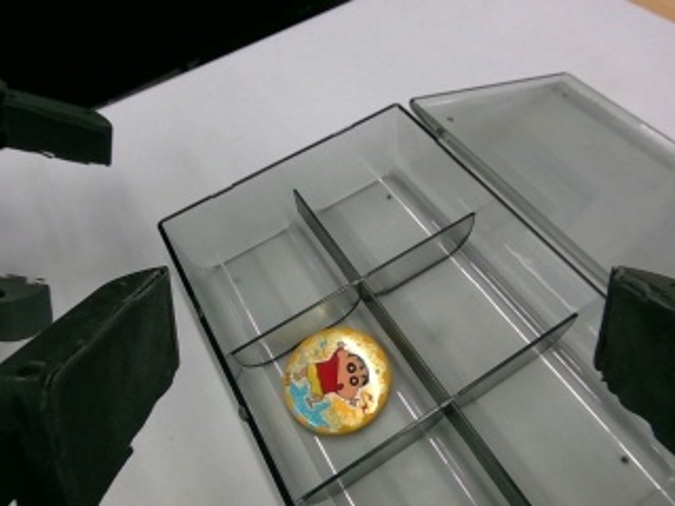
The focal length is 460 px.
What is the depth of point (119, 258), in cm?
23.9
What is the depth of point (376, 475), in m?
0.167
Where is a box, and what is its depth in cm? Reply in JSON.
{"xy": [431, 258], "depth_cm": 20.5}
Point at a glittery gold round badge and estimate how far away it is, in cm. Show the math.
Position in the image: (338, 380)
Endpoints: (283, 380), (389, 380)
Span in pixels = 389 - 283 = 106 px
True span ≈ 4.3 cm
Distance = focal length * true span / span in pixels = 460 * 4.3 / 106 = 18.7 cm
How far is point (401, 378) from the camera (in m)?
0.185
